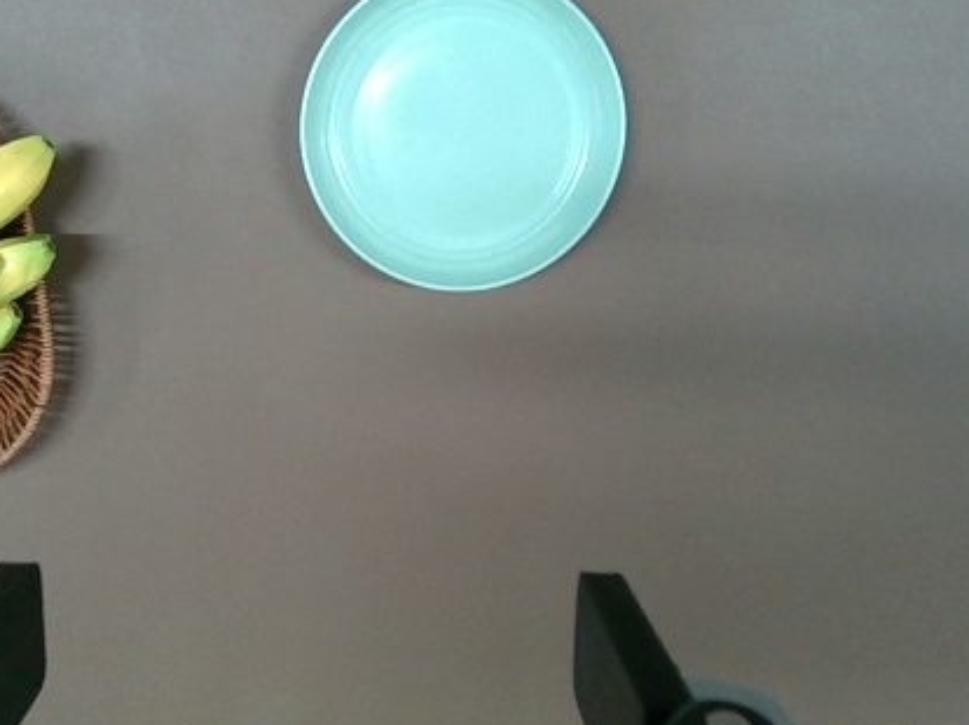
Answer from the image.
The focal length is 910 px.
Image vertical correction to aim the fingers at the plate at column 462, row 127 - Up.
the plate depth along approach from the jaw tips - 418 mm.
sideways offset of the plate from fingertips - 69 mm to the right.
